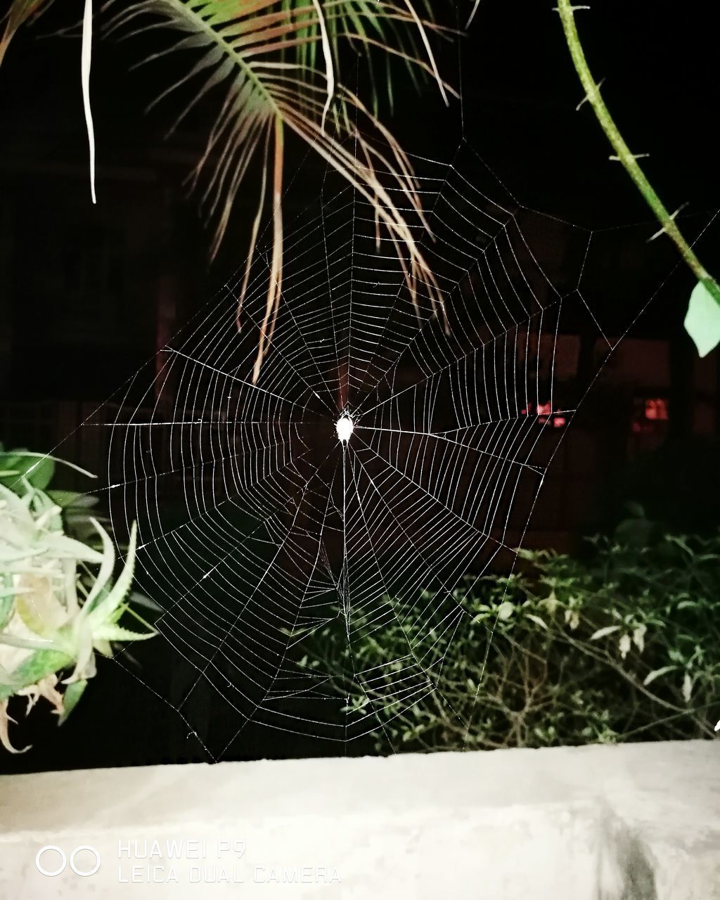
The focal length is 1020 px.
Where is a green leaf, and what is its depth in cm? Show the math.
Location: (119, 633)
Opposite edges: (93, 632), (154, 636)
Size in the image = √((154 − 93)² + (636 − 632)²) = 61 px
Actual size ≈ 5.0 cm
Distance from the camera = focal length × actual size / size in the image = 1020 × 5.0 / 61 = 83.6 cm
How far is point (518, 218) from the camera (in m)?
0.865
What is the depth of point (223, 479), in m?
0.844
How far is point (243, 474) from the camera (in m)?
0.851
